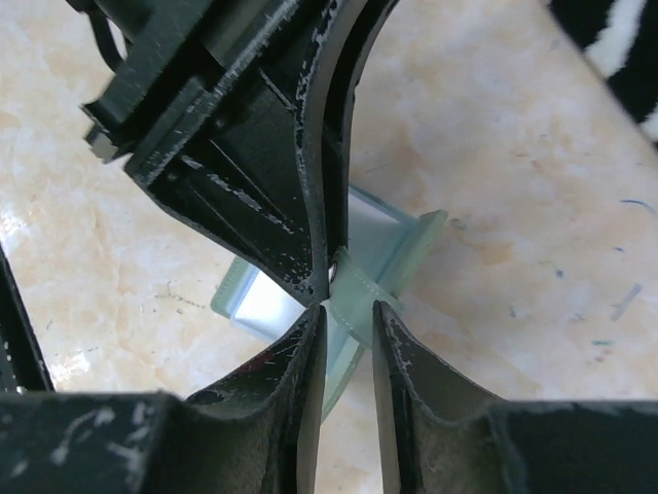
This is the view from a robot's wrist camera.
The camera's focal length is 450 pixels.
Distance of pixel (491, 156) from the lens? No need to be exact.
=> 25 cm
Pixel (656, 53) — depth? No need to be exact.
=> 22 cm
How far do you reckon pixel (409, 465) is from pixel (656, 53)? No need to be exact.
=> 26 cm
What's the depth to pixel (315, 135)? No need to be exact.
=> 14 cm
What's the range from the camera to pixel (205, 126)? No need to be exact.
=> 14 cm
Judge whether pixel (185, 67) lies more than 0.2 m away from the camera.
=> No
